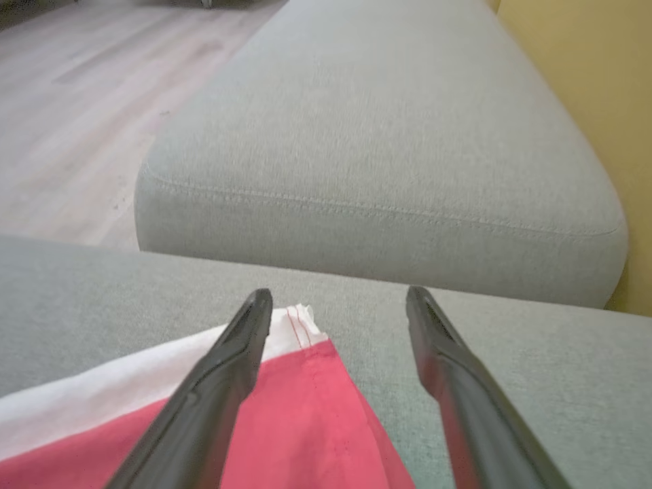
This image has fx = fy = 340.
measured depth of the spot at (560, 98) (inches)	22.4
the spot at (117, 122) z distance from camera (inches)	43.9
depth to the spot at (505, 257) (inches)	12.8
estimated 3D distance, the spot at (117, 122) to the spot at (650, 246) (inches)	52.7
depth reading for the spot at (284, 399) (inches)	5.8
